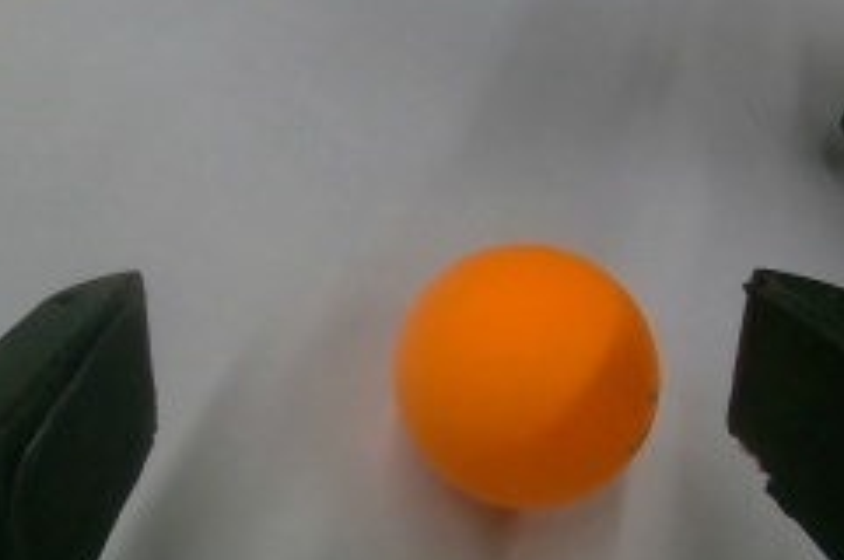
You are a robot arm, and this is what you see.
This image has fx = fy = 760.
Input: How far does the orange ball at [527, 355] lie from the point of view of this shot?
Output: approx. 0.105 m
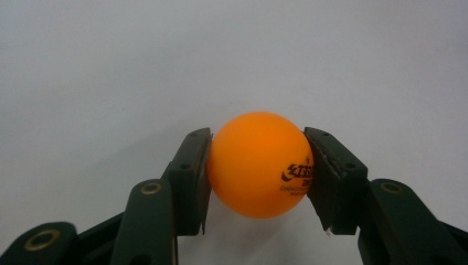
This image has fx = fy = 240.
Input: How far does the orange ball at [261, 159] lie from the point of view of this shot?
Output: approx. 0.067 m
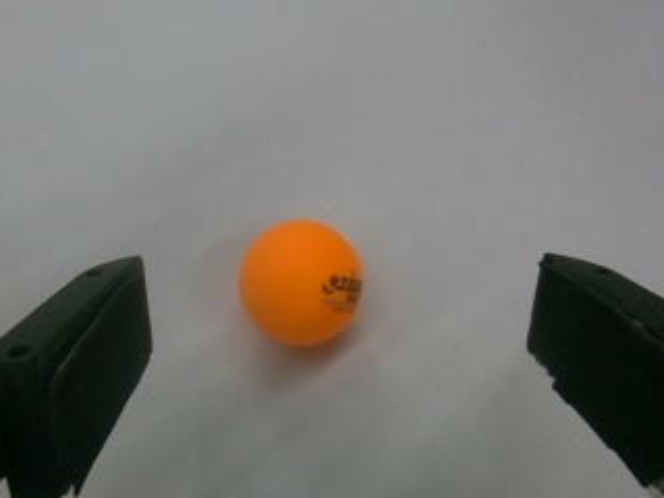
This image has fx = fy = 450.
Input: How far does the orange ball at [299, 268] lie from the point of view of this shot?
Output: approx. 0.131 m
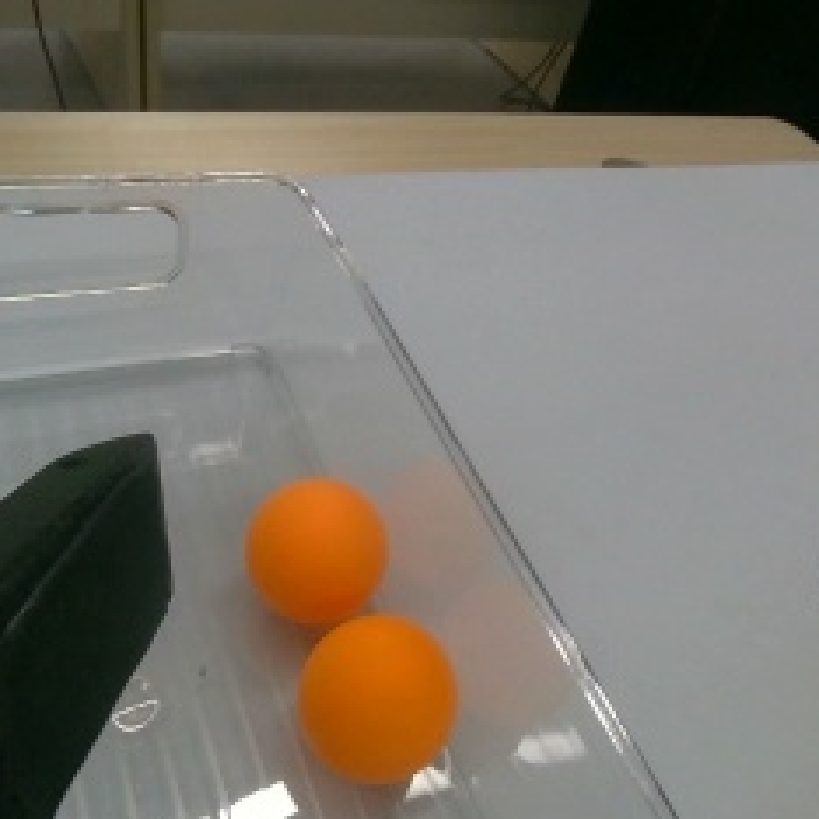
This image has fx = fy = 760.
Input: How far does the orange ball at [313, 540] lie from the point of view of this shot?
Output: approx. 0.200 m
